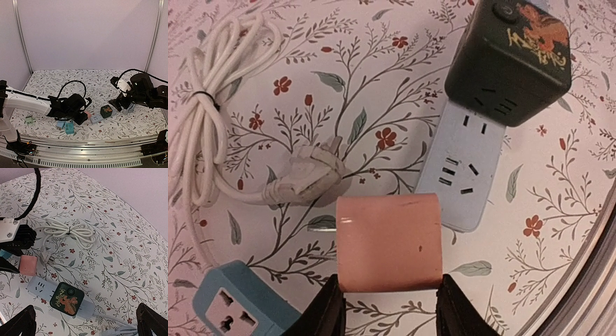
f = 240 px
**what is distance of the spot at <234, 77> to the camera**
166 mm.

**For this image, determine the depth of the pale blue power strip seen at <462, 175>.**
135 mm.

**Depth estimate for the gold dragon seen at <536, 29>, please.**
91 mm.

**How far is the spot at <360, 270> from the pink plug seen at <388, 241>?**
16 mm.

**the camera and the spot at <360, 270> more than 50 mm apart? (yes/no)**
Yes.

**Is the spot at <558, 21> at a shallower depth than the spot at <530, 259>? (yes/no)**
Yes.

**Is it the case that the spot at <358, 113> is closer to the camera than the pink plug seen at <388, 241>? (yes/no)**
No.

